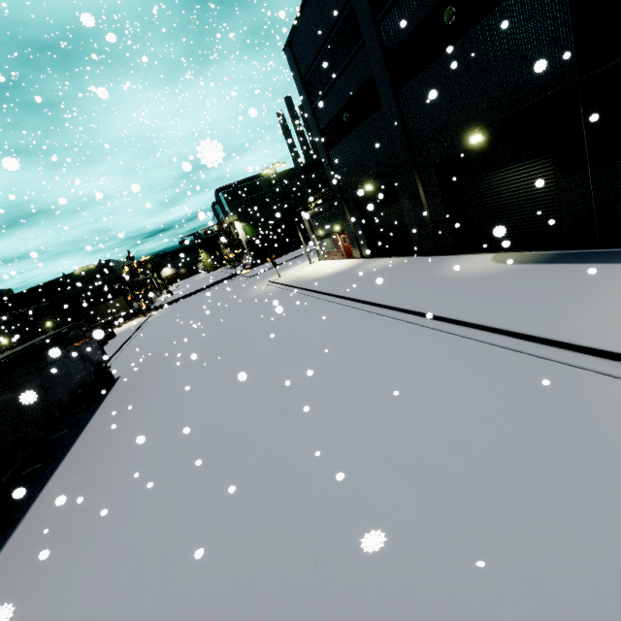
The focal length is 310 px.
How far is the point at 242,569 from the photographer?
477 cm

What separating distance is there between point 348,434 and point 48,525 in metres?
7.91

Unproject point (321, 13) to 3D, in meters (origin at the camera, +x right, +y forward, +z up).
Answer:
(0.59, 16.34, 15.65)

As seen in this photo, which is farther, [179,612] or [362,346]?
[362,346]

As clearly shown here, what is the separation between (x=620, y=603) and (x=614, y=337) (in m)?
4.71

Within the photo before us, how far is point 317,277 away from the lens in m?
23.4

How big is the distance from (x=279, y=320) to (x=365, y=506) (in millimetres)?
12872

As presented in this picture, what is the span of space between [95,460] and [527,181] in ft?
58.0

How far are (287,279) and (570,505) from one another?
83.1ft

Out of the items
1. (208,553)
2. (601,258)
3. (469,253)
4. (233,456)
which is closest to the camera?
(208,553)

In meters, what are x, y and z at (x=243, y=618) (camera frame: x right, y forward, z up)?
(-0.90, 4.12, -4.09)

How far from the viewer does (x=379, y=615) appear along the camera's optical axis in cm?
361

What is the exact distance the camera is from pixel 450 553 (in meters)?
3.92

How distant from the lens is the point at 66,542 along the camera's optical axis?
6871 mm

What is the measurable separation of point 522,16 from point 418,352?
406 inches

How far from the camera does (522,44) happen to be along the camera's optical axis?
9391 mm

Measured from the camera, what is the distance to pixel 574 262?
31.4ft

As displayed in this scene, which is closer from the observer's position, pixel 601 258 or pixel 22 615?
pixel 22 615

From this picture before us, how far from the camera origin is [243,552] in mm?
5023

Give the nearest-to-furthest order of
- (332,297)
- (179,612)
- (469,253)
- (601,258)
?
(179,612), (601,258), (469,253), (332,297)

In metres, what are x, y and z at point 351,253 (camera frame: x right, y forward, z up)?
(3.41, 25.64, 4.69)

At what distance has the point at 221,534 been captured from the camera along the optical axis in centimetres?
550

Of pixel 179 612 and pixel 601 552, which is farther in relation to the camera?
pixel 179 612
